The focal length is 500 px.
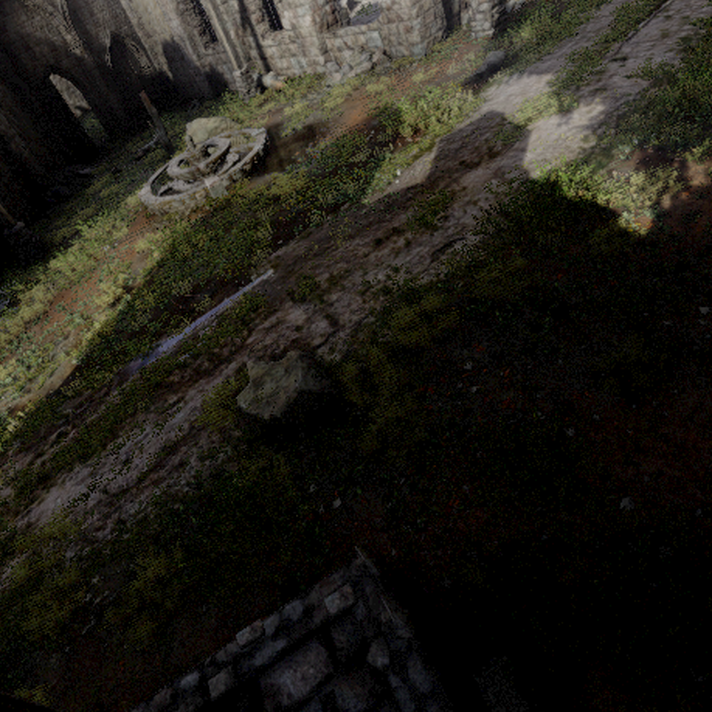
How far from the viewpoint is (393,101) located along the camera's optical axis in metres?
13.4

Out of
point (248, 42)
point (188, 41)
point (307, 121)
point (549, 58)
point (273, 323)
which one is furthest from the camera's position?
point (188, 41)

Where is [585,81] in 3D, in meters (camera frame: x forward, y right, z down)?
(10.55, 4.70, -5.70)

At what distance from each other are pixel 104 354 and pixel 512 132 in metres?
9.19

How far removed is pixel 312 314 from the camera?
8265 mm

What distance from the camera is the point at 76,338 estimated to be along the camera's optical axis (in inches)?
415

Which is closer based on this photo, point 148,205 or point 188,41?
point 148,205

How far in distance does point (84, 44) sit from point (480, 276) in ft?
91.9

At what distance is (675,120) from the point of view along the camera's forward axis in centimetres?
869

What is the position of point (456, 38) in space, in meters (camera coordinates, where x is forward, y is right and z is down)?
(15.16, 3.04, -9.74)

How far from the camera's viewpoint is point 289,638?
4.18 m

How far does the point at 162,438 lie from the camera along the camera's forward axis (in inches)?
290

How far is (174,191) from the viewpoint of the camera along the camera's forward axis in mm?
13819

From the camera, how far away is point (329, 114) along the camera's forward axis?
14.5 m

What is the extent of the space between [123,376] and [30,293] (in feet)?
24.2

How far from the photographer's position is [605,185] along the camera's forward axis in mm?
7996

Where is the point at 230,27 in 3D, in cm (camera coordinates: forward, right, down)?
(2036, -541, -1413)

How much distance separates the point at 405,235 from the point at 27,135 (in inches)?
900

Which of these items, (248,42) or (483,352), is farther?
(248,42)

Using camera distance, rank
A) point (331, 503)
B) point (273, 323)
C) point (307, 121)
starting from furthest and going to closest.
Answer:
1. point (307, 121)
2. point (273, 323)
3. point (331, 503)

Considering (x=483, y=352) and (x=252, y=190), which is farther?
(x=252, y=190)

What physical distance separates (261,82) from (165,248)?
1244 centimetres

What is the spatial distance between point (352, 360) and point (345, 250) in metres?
2.84
